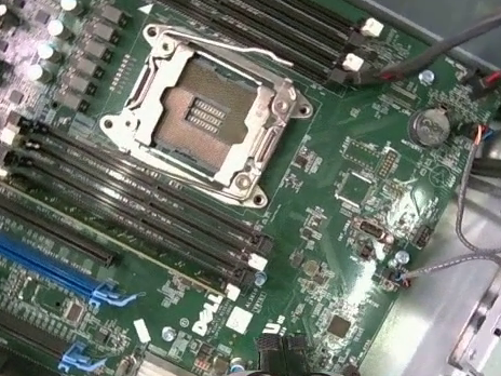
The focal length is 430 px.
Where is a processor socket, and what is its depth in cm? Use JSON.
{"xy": [204, 118], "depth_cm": 23.5}
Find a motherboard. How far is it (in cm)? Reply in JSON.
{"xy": [164, 177], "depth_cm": 23.9}
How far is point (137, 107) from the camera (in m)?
0.233
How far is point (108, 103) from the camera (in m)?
0.236
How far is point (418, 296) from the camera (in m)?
0.259
